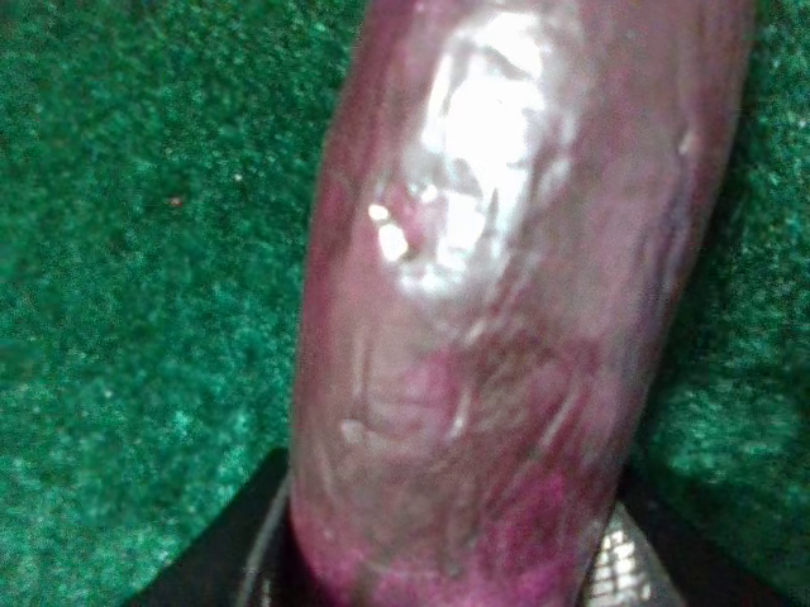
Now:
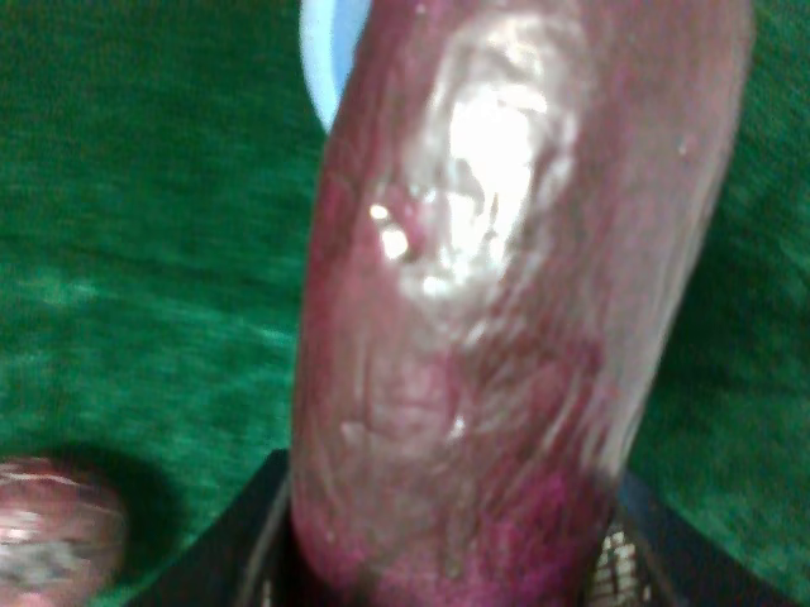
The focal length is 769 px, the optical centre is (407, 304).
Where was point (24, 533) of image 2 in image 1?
out of view
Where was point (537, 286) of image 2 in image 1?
moved
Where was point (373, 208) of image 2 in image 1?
moved
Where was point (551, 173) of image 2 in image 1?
moved
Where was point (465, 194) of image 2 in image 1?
moved
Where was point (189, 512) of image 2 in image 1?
out of view
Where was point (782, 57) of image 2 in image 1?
out of view
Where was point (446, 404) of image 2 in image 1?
moved
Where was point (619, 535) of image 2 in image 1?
moved
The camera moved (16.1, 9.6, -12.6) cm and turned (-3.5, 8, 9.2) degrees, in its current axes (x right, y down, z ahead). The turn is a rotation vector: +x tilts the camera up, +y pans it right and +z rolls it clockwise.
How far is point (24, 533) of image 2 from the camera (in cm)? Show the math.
Same point in image 1: out of view, so can't triangulate
Depth: about 24.6 cm
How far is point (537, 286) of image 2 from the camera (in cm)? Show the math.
Same point in image 1: it moved, so can't triangulate
Depth: about 7.0 cm
